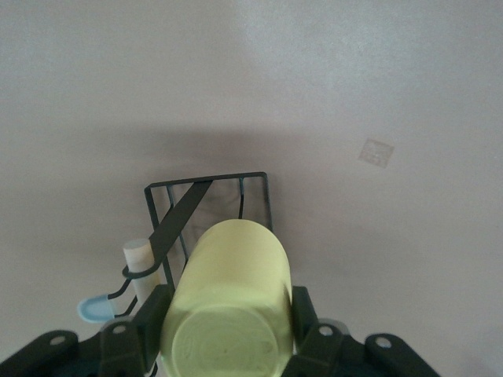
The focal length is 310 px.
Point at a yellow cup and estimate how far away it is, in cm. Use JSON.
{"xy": [230, 301], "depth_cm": 12.3}
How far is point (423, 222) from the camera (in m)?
0.33
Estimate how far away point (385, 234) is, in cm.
33.2
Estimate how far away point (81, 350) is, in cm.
10.7
